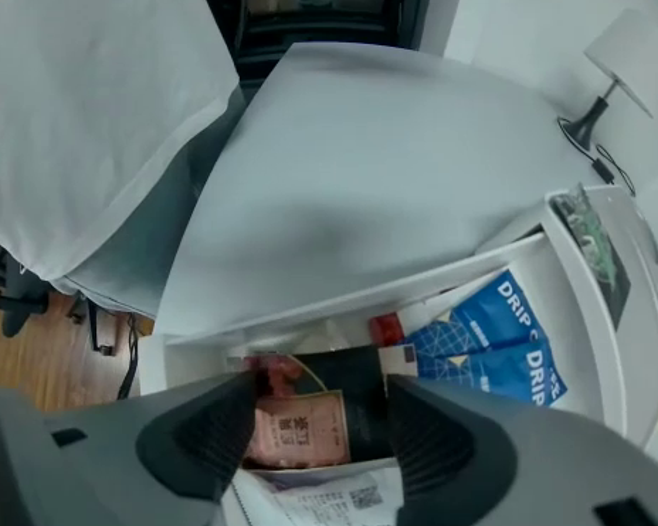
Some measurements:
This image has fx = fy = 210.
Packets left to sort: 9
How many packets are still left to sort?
9 packets

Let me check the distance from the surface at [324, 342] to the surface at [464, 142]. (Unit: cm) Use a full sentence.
From the surface at [324, 342] to the surface at [464, 142] it is 30.0 cm.

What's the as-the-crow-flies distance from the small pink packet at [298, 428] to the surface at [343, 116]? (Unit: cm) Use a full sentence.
The distance from the small pink packet at [298, 428] to the surface at [343, 116] is 31.5 cm.

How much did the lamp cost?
The photo can't tell me what the lamp cost.

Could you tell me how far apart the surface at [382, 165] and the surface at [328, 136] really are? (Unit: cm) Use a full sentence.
As the crow flies, the surface at [382, 165] to the surface at [328, 136] is 7.3 cm.

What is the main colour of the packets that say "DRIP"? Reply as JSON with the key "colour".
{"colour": "blue"}

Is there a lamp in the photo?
Yes, there is.

